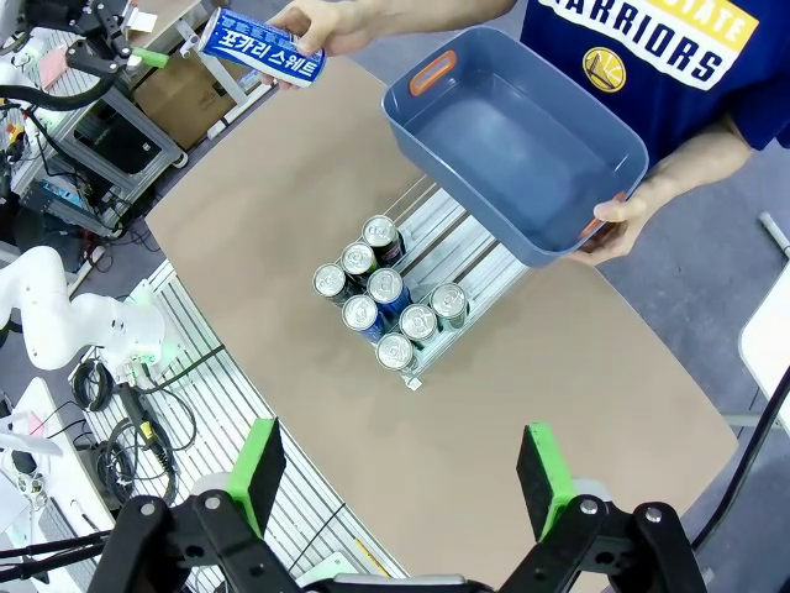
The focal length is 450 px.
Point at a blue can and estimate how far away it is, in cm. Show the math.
Location: (388, 289)
Endpoints: (376, 302), (402, 283)
Size in the image = √((402 − 376)² + (302 − 283)²) = 32 px
Physical size ≈ 4.6 cm
Depth = focal length × physical size / size in the image = 450 × 4.6 / 32 = 64.7 cm
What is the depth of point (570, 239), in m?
0.48
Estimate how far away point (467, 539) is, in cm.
67.8
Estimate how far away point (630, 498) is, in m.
0.64
